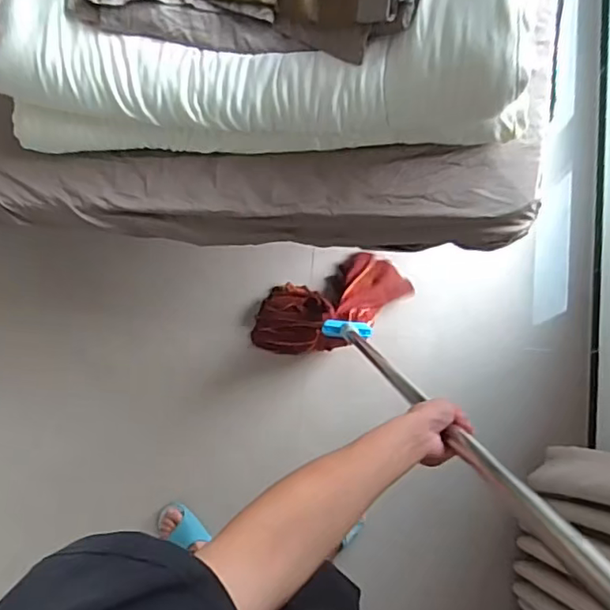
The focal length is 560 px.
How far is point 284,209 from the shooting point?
105.9 cm

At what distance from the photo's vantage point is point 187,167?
1060 mm

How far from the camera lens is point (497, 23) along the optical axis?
32.29 inches

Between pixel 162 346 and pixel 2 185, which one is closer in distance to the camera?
pixel 2 185

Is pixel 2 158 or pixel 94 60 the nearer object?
pixel 94 60

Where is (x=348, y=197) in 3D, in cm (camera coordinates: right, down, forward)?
(6.9, -18.7, 103.8)

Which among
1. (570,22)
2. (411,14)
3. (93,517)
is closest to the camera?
(411,14)

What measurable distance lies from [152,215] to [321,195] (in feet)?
1.05

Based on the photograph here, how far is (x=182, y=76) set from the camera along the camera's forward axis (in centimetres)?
95.1

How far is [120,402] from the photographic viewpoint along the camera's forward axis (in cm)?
164.2

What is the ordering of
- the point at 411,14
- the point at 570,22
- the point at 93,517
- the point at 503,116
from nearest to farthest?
the point at 411,14, the point at 503,116, the point at 93,517, the point at 570,22

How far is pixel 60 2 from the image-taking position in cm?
92.0

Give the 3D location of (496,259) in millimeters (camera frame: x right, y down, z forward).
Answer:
(535, -121, 1719)

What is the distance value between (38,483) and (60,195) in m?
0.87

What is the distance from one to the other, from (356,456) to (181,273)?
1.23 metres

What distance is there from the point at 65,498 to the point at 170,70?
118.3 cm

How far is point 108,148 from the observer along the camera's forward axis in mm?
1051

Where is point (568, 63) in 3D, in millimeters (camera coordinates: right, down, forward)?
(755, -697, 1841)

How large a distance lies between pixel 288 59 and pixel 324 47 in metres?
0.06

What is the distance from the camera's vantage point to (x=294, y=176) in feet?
3.43

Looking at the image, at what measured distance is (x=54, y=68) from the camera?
0.93 meters

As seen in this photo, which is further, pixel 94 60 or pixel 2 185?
pixel 2 185

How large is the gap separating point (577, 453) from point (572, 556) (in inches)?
38.76
